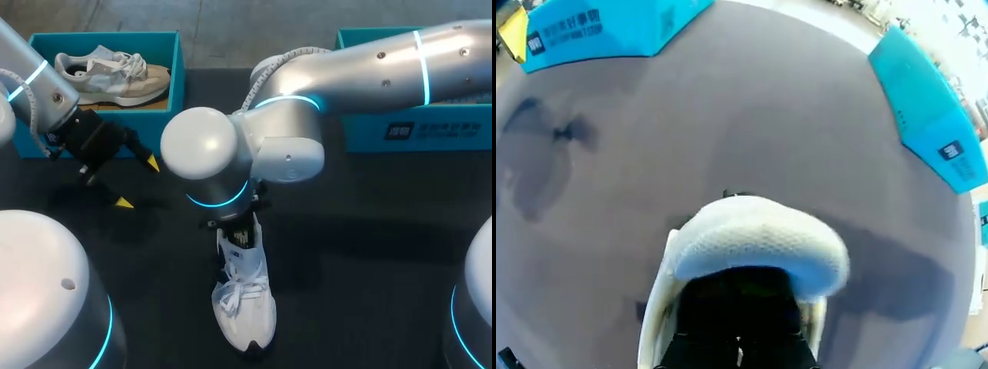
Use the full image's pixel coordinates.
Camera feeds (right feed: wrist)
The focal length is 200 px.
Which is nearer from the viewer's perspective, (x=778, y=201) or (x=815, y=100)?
(x=778, y=201)

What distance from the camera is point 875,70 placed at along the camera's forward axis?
33.7 cm

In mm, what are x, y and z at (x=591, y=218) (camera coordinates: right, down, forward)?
(-129, 26, 132)

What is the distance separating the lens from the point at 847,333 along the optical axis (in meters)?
0.140

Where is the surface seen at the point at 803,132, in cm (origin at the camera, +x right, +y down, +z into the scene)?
(6.6, -5.8, 20.4)

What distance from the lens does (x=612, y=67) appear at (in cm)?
19.0

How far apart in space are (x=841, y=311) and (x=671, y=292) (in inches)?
6.90

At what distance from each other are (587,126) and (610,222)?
11.3cm

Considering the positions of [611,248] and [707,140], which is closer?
[611,248]

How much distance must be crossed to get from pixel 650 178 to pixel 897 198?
29.9 centimetres

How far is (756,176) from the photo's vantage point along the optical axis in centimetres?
17.5

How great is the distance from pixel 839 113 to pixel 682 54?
22.3 centimetres

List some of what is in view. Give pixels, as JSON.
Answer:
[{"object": "white padded collar", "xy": [756, 244]}]

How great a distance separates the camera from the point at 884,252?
0.588ft

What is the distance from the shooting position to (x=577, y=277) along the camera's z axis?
0.364ft

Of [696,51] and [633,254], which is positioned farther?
[696,51]

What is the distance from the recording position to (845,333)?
13.9 cm

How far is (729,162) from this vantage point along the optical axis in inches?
6.85
